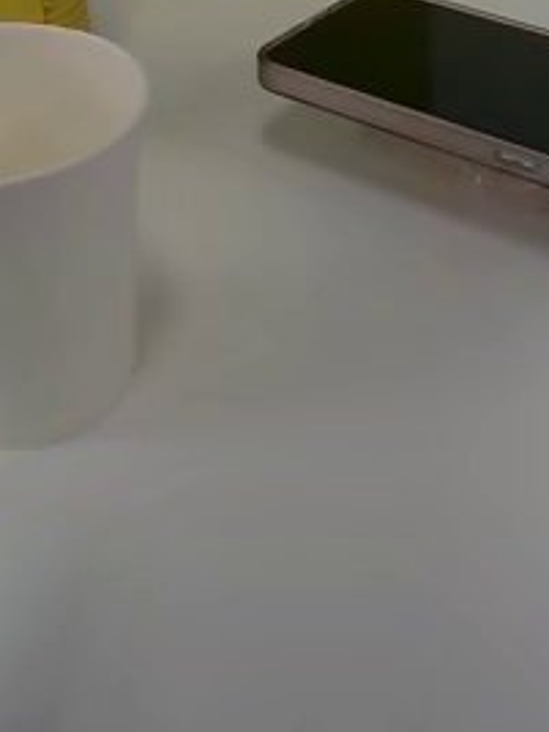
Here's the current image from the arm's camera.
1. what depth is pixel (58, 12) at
roughly 33 cm
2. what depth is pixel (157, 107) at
roughly 39 cm
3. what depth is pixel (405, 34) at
roughly 35 cm
